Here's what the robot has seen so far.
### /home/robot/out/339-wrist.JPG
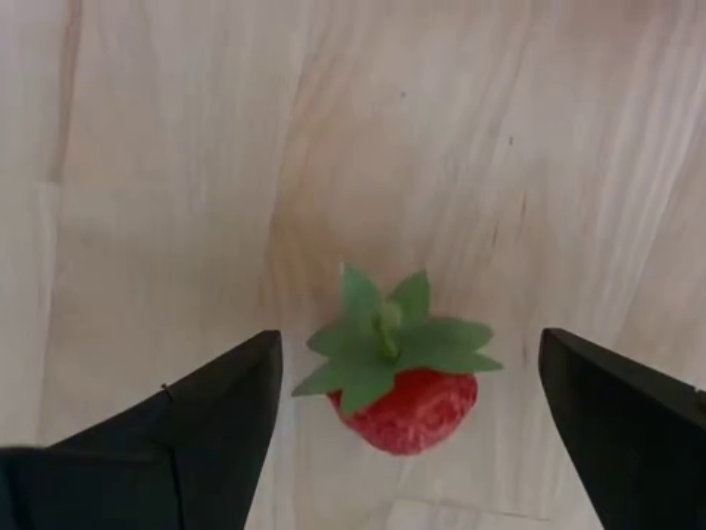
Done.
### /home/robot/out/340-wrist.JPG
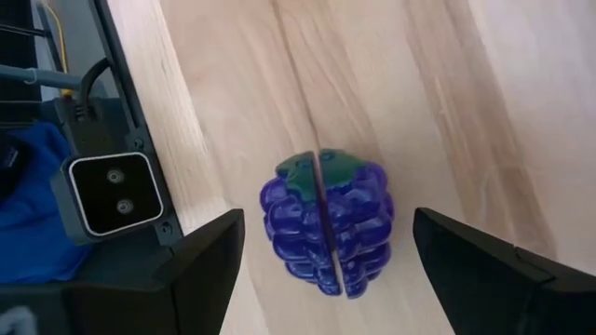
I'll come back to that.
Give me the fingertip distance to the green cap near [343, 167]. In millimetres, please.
20 millimetres
